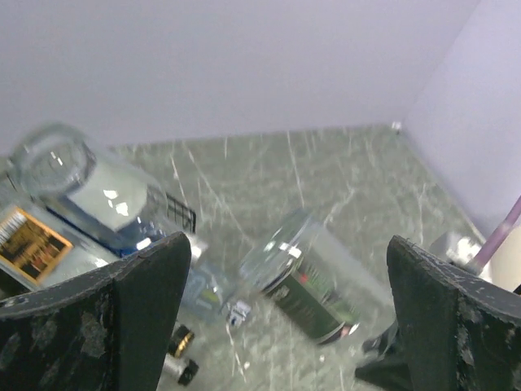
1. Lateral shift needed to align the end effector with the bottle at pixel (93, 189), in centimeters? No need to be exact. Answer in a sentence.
With respect to the gripper tips, the lateral displacement of the bottle at pixel (93, 189) is 24 cm to the left.
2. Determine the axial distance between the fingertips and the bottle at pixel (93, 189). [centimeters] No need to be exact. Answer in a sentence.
The axial distance from the jaws to the bottle at pixel (93, 189) is 18 cm.
